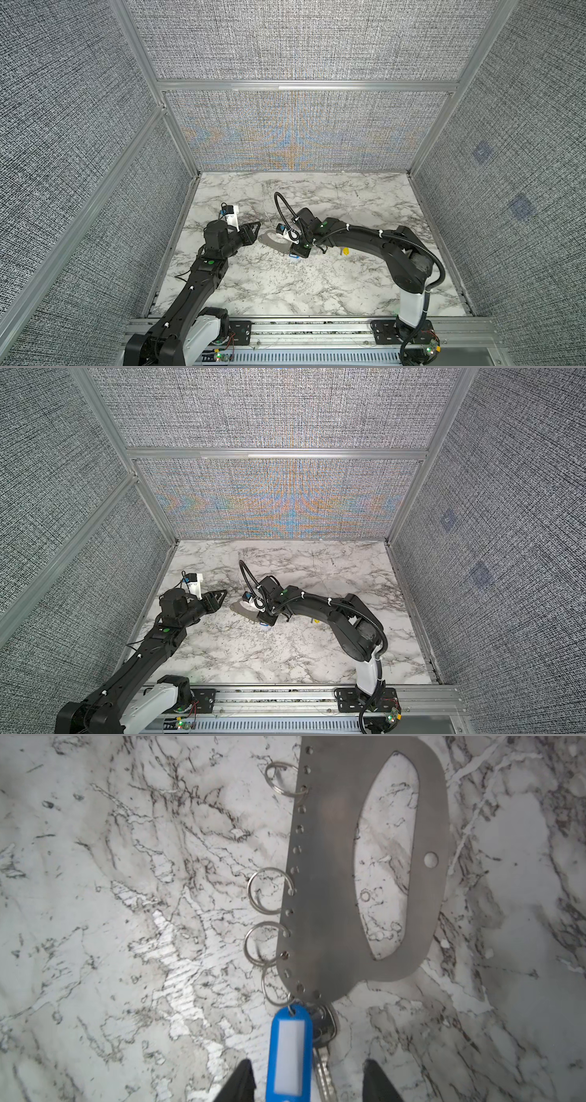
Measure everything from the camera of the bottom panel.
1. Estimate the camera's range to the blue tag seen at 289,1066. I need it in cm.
approx. 12.4 cm
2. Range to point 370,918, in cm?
approx. 13.7 cm
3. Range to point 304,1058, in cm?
approx. 12.5 cm
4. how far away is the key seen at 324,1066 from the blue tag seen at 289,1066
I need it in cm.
approx. 2.2 cm
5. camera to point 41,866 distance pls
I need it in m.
approx. 0.151 m
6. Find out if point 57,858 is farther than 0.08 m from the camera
yes
